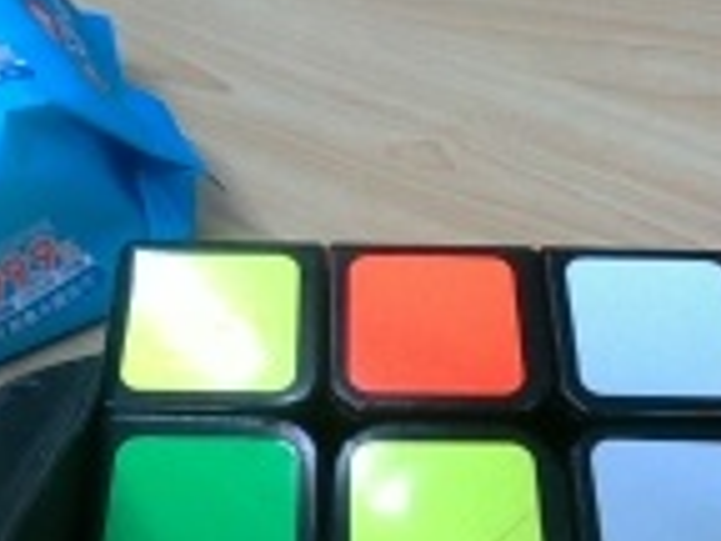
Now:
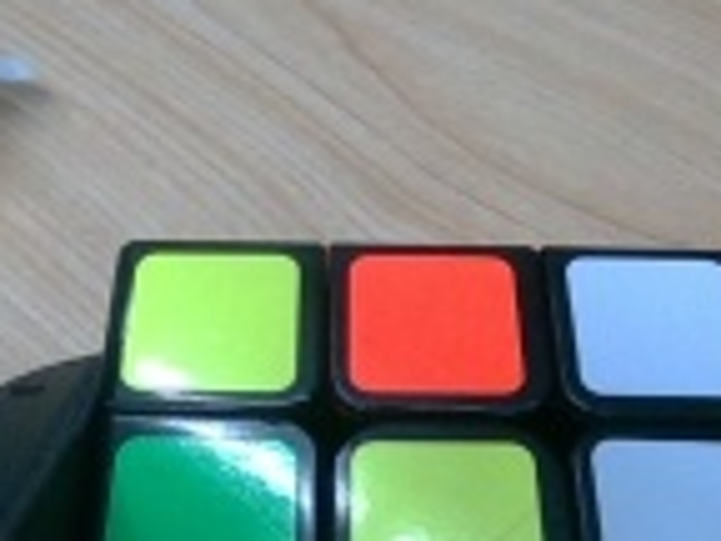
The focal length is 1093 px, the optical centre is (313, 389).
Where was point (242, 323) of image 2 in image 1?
moved
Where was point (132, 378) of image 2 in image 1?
on the gripper
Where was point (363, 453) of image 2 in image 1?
moved
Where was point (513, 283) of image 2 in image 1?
on the gripper
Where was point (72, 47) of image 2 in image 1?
hidden
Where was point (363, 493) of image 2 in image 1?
moved
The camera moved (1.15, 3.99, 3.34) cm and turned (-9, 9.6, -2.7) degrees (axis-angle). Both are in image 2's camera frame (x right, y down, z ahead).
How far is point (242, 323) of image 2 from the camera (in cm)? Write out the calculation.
Same point in image 1: it moved, so can't triangulate
Depth ≈ 8.3 cm
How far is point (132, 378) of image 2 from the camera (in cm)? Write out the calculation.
Same point in image 1: it moves with the camera, so can't triangulate
Depth ≈ 8.1 cm
